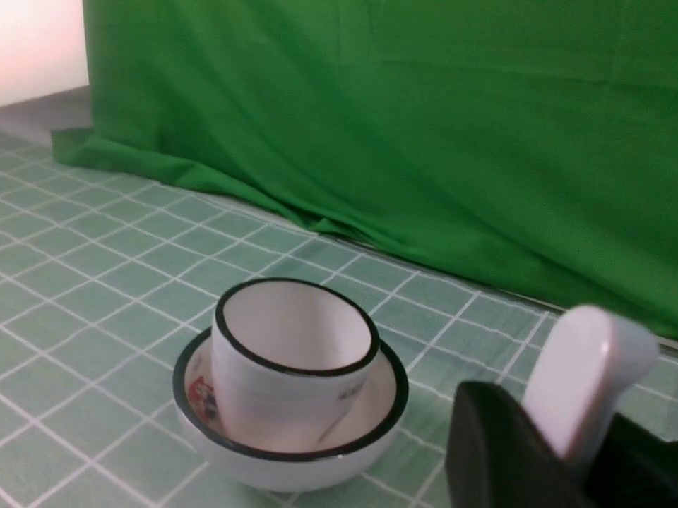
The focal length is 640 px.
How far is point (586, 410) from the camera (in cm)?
8.9
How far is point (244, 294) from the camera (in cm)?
31.4
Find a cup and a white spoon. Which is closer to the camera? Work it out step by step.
Cup: pixel (294, 336), depth ~ 32.5 cm
White spoon: pixel (599, 353), depth ~ 8.8 cm
Depths: 8.8 < 32.5
Answer: white spoon
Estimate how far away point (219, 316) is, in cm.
29.3
